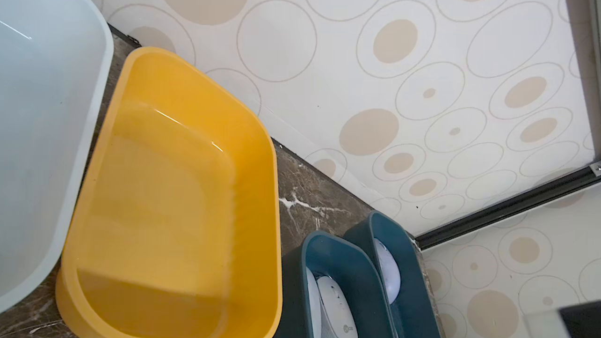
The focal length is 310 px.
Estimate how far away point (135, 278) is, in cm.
24.9
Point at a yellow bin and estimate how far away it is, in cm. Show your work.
Position in the image: (170, 276)
Edge pixels: (82, 186), (278, 231)
Apparent size = √((278 − 82)² + (231 − 186)²) = 201 px
Physical size ≈ 16.3 cm
Depth = focal length × physical size / apparent size = 310 × 16.3 / 201 = 25.1 cm
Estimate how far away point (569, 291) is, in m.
0.642
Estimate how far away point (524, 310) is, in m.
0.684
